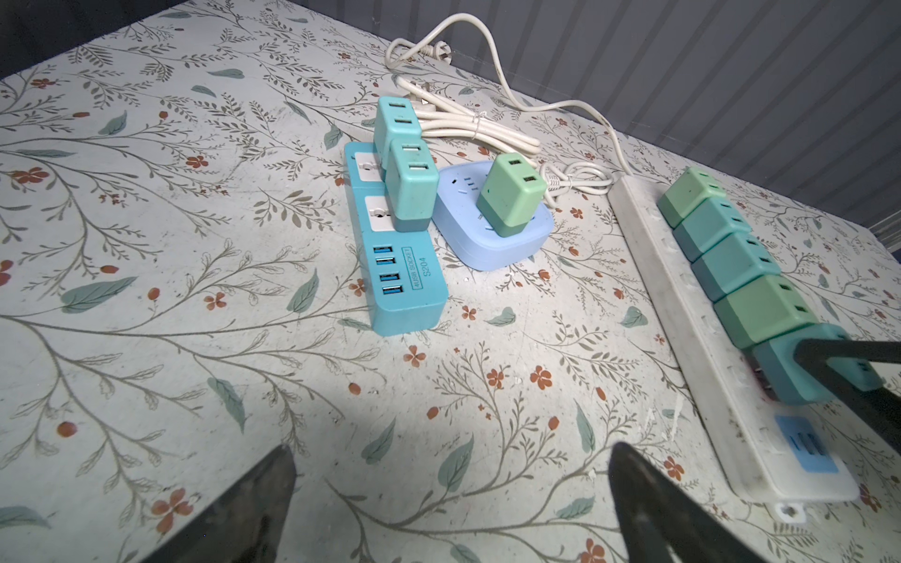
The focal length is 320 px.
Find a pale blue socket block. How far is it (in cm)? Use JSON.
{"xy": [714, 219], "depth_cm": 28.6}
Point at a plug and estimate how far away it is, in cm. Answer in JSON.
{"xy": [514, 188], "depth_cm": 22.5}
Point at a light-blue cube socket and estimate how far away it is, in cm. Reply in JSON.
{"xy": [736, 261], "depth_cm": 26.4}
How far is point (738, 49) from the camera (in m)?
0.452
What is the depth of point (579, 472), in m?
0.200
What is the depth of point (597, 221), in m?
0.360
